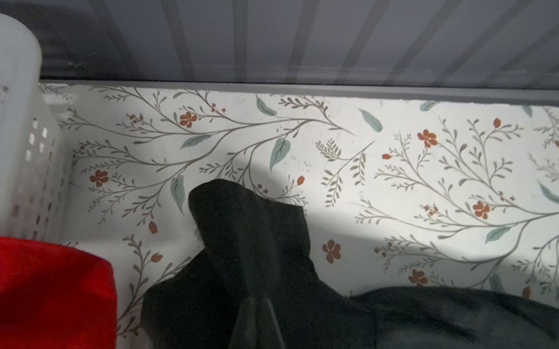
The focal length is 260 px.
<question>Quick one: depth of point (371,165) (mm)? Roughly is fine. Return JSON.</question>
<answer>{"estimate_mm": 259}</answer>
<question>What's the depth to point (224,21) (mm)? Roughly is fine. Return JSON.</question>
<answer>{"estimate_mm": 217}</answer>
<question>In terms of distance to the camera, which is greater: point (518,141) or point (542,286)? Return JSON.</question>
<answer>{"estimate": "point (518,141)"}</answer>
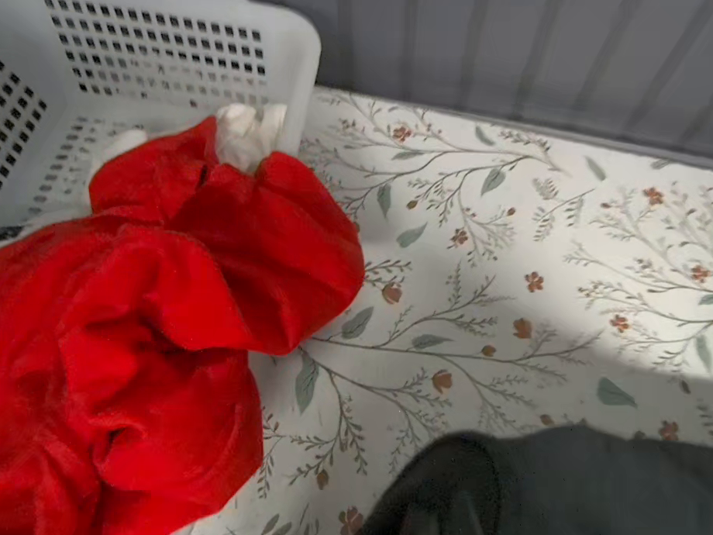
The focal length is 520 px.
<question>Quick one: depth of point (246,136) (mm)? Roughly is fine. Return JSON.</question>
<answer>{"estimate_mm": 432}</answer>
<question>What's the depth to point (363,219) (mm)? Roughly is fine. Return JSON.</question>
<answer>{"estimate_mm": 441}</answer>
<question>In terms of distance to the camera, which is greater: point (590,46) or point (315,101)? Return JSON.</question>
<answer>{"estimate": "point (315,101)"}</answer>
